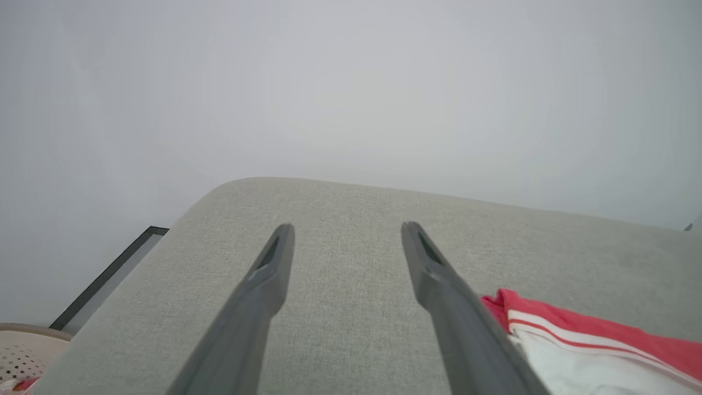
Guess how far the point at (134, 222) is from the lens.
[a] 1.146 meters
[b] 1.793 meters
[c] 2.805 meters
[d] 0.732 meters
d
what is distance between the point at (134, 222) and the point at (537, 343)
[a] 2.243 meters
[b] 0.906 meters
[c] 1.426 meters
b
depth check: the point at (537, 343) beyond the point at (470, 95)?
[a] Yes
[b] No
b
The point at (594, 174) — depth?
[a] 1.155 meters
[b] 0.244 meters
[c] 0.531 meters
c
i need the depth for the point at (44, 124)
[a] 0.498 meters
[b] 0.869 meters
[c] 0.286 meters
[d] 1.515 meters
a
